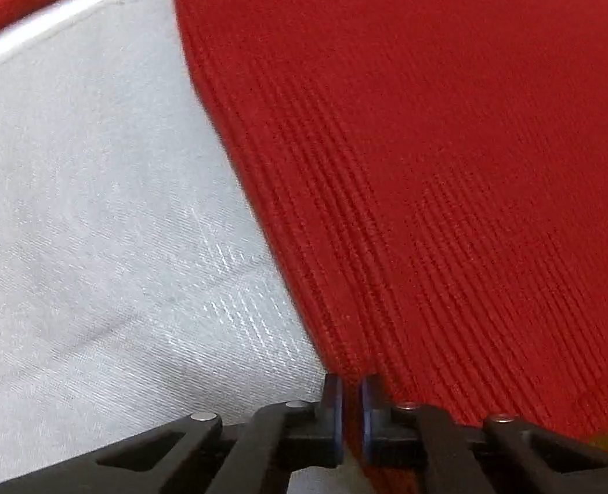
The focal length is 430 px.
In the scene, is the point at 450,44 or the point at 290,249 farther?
the point at 450,44

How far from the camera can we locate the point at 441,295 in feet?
0.53

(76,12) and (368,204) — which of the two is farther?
(76,12)

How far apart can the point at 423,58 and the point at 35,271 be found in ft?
0.69

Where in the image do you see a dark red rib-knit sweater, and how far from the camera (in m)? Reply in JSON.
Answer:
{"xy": [453, 155], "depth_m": 0.180}

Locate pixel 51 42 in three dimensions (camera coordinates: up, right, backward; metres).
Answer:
(0.128, -0.159, -0.212)

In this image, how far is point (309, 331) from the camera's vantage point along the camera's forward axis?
6.66 inches

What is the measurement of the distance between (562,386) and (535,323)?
0.098ft

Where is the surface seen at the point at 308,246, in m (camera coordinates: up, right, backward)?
(0.000, 0.002, -0.168)

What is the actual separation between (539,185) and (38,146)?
24.9 centimetres

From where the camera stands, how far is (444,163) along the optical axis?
0.18 m

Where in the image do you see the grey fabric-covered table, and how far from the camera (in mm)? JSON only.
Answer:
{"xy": [65, 240], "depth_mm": 179}

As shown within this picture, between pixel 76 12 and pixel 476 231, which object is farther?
pixel 76 12

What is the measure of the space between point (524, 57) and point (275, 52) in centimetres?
13.5

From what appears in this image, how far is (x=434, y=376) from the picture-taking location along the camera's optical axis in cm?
15.2

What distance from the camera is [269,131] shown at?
0.592 ft

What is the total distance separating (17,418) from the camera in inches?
5.99

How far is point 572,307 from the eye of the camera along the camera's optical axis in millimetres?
161

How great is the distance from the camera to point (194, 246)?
184 millimetres
